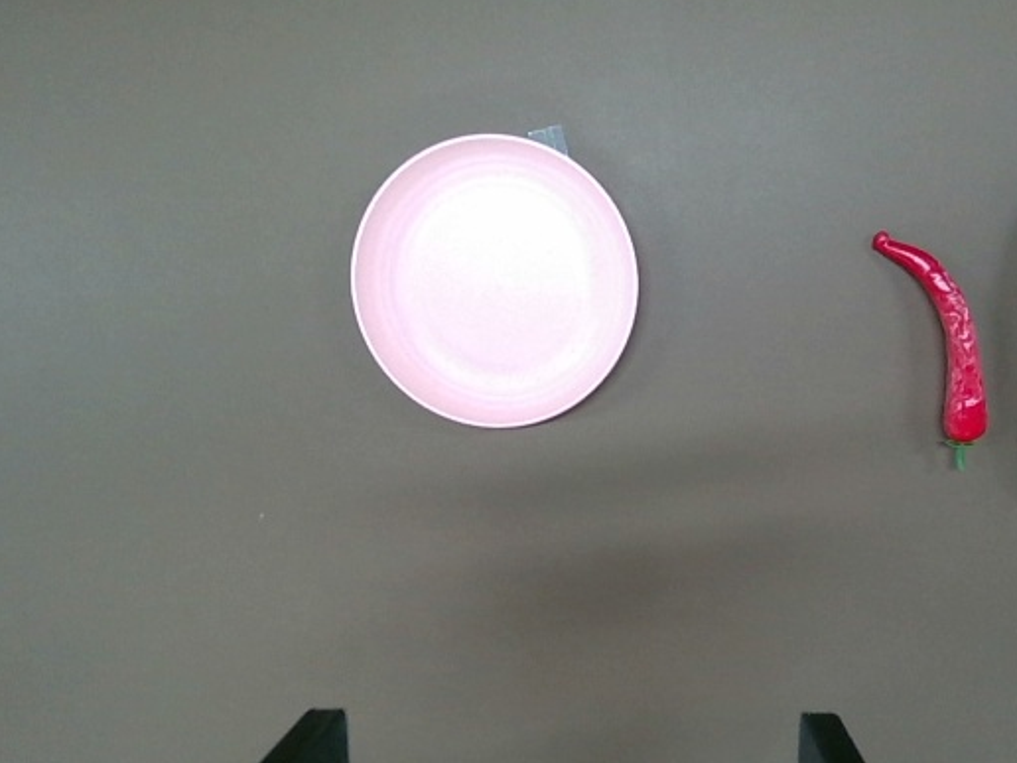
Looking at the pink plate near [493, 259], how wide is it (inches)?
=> 7.7 inches
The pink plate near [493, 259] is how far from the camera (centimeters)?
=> 53.3 centimeters
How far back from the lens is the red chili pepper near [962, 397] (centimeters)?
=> 53.7 centimeters
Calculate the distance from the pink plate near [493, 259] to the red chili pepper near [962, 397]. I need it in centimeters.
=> 34.3 centimeters
